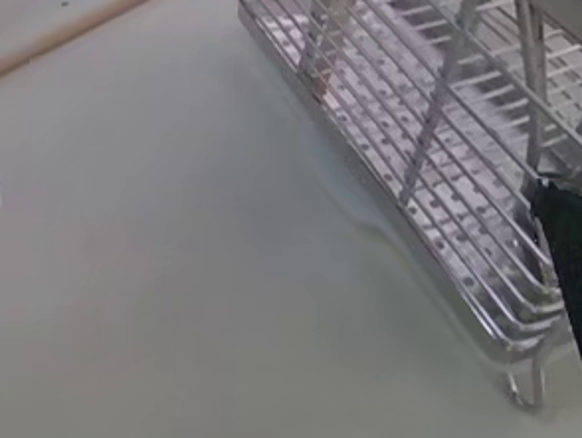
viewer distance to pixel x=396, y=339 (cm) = 28.4
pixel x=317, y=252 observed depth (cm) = 30.2
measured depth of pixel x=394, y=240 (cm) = 31.0
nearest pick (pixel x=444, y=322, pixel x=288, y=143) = pixel x=444, y=322
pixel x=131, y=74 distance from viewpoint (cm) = 35.1
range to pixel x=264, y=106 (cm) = 34.7
